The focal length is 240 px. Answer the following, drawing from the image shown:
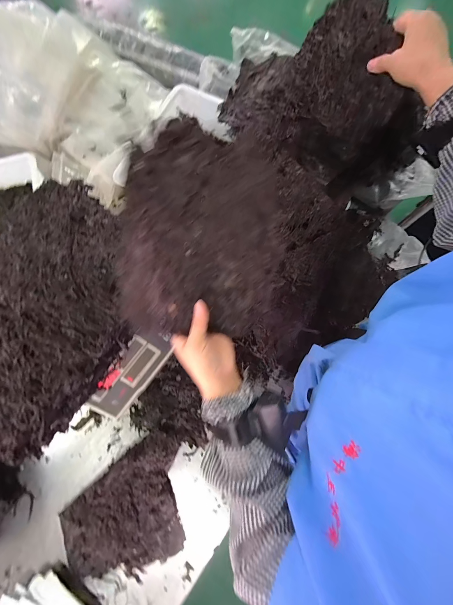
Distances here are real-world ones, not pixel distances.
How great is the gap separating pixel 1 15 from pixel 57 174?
413 millimetres

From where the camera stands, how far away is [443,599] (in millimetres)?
131

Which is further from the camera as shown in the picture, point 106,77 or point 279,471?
point 106,77

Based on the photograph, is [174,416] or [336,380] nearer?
[336,380]

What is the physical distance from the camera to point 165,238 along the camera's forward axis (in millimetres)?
312

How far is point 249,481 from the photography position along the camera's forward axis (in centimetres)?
28.7

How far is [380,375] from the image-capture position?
22.8 cm

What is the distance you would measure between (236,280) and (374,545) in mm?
264

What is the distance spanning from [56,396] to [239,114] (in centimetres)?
67.0

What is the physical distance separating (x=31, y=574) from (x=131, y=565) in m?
0.24

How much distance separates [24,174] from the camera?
0.81 m

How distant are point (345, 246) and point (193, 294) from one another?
0.41 metres

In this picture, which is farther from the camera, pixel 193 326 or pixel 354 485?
pixel 193 326

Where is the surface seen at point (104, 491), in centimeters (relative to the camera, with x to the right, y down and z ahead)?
(-31.5, 48.6, 62.2)

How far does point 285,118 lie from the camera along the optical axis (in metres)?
0.52

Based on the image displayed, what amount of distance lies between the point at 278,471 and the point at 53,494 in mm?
704

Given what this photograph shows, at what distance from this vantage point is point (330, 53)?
445 millimetres

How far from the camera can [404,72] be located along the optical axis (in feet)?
1.13

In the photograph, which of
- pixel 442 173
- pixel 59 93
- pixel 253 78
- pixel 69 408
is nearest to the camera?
pixel 442 173

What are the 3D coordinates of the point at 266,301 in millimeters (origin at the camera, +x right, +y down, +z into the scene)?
(53, -1, 319)

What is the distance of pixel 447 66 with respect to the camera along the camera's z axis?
316 millimetres

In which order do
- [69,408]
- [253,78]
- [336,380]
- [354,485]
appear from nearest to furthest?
[354,485] < [336,380] < [69,408] < [253,78]

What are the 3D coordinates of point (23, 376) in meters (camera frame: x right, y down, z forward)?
(-0.324, 0.119, 0.385)
